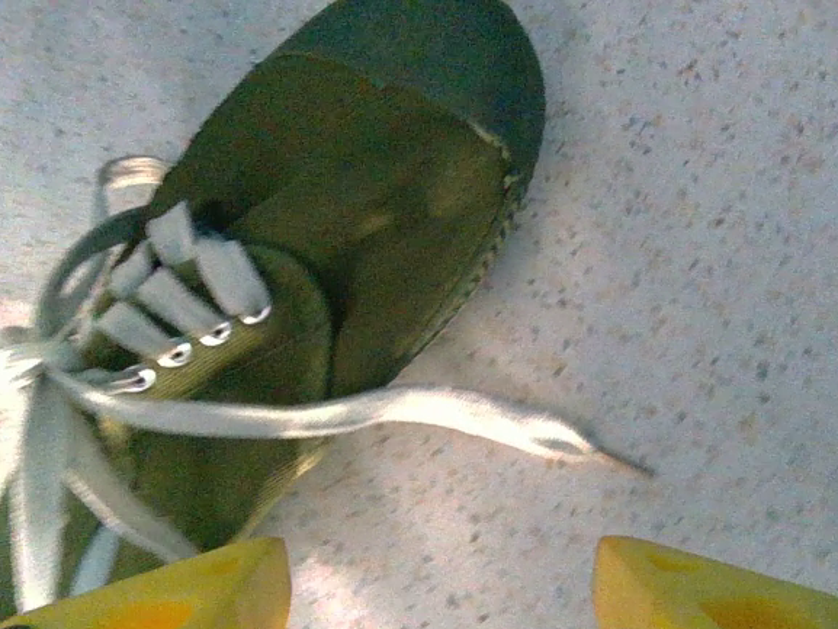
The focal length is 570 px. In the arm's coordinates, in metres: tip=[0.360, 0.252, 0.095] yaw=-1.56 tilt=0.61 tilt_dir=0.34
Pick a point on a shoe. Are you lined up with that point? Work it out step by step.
Shoe: at (231, 326)
Spot straight below the gripper: (499, 498)
Error right in the picture: about -0.063 m
Error up in the picture: about 0.049 m
Picture right, in the arm's axes = (cos(yaw), sin(yaw)) = (cos(-1.56), sin(-1.56)) = (0.011, -1.000)
Picture up, in the arm's axes = (-sin(yaw), cos(yaw)) = (1.000, 0.011)
Move = error right * picture right + error up * picture up = -0.063 * (0.011, -1.000) + 0.049 * (1.000, 0.011) = (0.048, 0.064) m
Target = tip + move = (0.360, 0.252) + (0.048, 0.064) = (0.408, 0.316) m
Length of the move = sqrt(0.048^2 + 0.064^2) = 0.080 m
Lined up (within 0.02 m)? 0.080 >= 0.02, so no
